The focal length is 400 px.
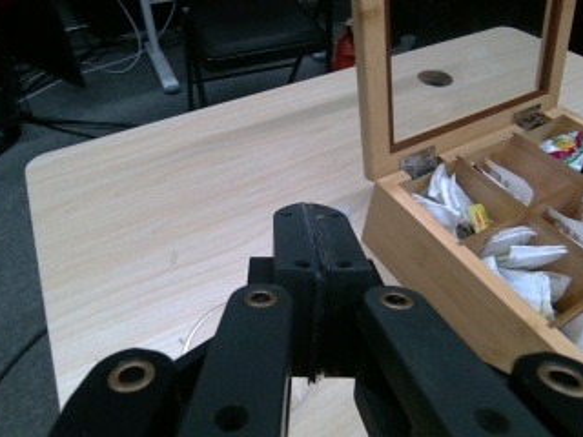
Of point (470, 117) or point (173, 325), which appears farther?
point (470, 117)

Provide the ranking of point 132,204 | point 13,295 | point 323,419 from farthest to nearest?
1. point 13,295
2. point 132,204
3. point 323,419

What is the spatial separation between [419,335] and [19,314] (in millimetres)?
1235

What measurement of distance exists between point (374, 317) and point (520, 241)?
0.894 feet

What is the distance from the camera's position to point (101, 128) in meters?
1.588

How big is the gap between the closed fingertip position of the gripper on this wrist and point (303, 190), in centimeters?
30.8

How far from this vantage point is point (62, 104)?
5.580 ft

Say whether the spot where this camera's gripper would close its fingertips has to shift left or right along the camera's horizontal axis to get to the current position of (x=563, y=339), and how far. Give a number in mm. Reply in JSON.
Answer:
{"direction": "right", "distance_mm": 150}

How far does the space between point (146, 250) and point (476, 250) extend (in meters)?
0.278

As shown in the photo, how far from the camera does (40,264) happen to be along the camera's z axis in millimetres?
349

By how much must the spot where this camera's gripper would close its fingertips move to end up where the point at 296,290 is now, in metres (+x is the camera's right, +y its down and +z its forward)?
(-0.003, 0.008, -0.029)

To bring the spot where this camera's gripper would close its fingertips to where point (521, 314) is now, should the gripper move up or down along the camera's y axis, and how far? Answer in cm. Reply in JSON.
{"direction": "down", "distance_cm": 5.0}

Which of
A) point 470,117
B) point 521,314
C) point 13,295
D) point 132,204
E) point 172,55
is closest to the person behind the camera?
point 521,314

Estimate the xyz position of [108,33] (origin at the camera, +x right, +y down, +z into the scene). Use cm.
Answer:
(-103.2, -104.1, 216.7)

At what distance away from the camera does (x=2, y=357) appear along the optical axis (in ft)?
3.075

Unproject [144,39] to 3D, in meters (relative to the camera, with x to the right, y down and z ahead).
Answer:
(-0.799, -0.975, 2.104)

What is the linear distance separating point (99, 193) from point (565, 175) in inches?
17.30

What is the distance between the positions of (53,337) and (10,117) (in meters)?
1.529

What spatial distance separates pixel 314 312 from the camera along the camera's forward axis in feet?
0.278

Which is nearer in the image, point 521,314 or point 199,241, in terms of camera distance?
point 521,314

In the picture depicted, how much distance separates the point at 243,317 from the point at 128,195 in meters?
0.382

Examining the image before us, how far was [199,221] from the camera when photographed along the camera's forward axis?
15.27 inches

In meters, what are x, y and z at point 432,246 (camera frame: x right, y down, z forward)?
(0.101, 0.020, 0.288)

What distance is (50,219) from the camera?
387 mm

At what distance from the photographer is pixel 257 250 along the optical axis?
36.5 centimetres

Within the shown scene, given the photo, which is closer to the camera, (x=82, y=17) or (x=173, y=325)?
(x=173, y=325)

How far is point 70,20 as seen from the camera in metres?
2.118
